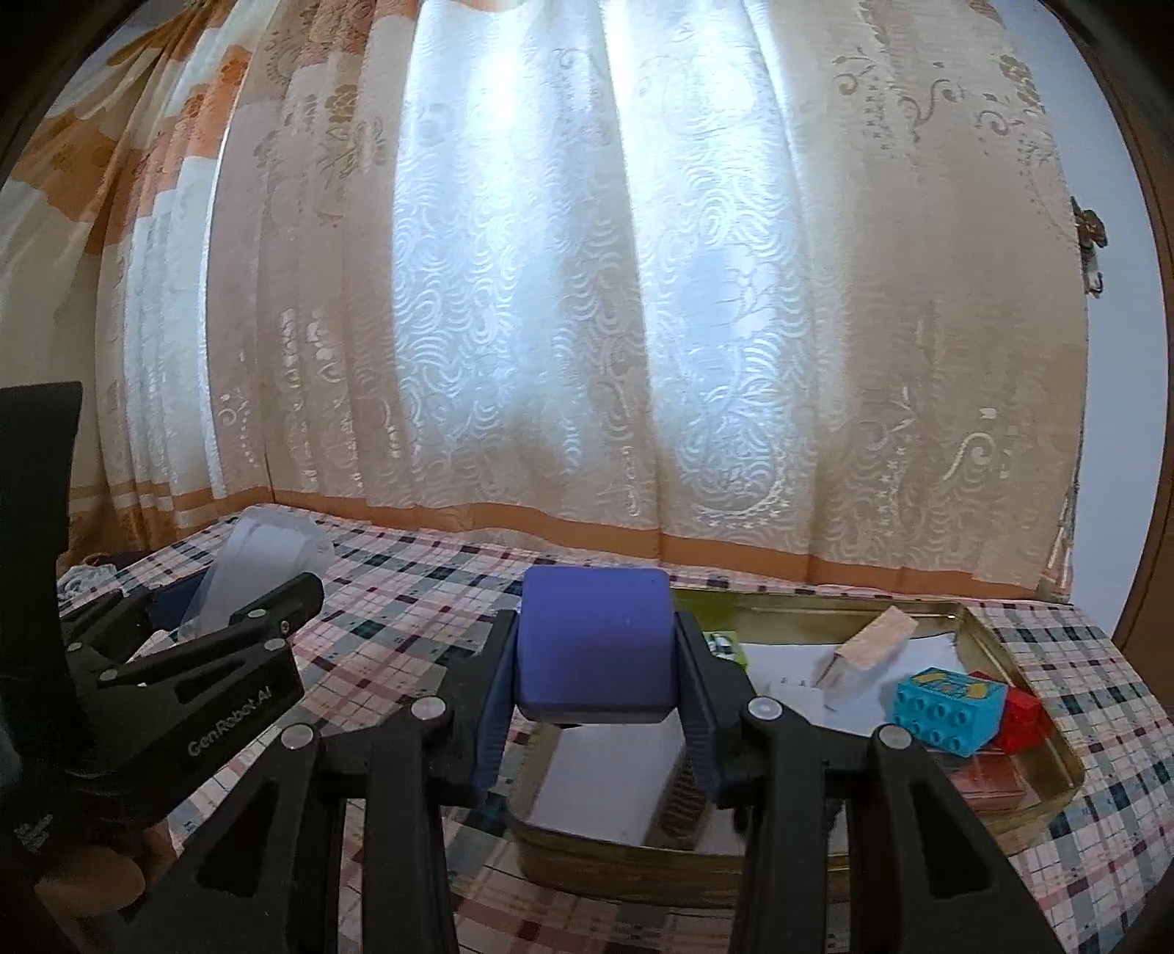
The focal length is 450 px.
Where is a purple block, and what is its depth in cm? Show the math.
Pixel: (596, 643)
Edge pixels: (516, 644), (674, 644)
Size in pixels = 674 − 516 = 158 px
Real size ≈ 3.8 cm
Depth = focal length × real size ÷ size in pixels = 450 × 3.8 ÷ 158 = 10.8 cm
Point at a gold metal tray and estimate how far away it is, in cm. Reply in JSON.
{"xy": [556, 859], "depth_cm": 12.9}
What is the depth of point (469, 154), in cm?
36.6
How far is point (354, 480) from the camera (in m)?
0.530
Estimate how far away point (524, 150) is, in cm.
36.1
